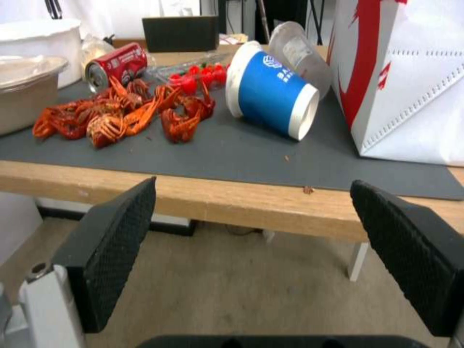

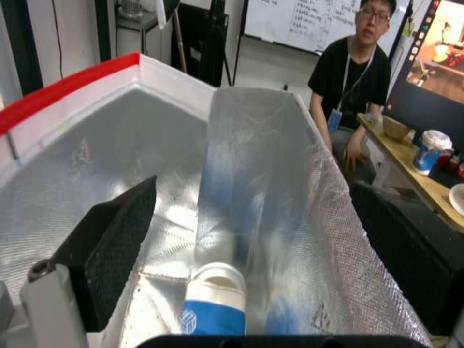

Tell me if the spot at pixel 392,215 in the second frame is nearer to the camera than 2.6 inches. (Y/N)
N
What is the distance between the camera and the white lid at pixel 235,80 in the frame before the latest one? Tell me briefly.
Its depth is about 13 inches.
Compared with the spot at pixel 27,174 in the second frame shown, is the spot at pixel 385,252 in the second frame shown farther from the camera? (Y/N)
N
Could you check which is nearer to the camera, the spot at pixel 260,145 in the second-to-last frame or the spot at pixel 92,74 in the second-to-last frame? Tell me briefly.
The spot at pixel 260,145 in the second-to-last frame is closer to the camera.
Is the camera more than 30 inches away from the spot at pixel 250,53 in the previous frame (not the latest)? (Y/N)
N
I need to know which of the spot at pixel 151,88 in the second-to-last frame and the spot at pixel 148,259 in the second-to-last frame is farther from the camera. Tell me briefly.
My answer is the spot at pixel 148,259 in the second-to-last frame.
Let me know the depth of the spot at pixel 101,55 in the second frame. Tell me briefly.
Depth: 45 inches.
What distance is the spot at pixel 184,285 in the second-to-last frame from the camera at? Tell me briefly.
About 44 inches from the camera.
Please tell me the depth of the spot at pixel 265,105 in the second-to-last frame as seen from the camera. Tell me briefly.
It's roughly 13 inches from the lens.
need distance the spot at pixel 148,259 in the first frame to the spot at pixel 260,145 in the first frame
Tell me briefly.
I'd say 42 inches.
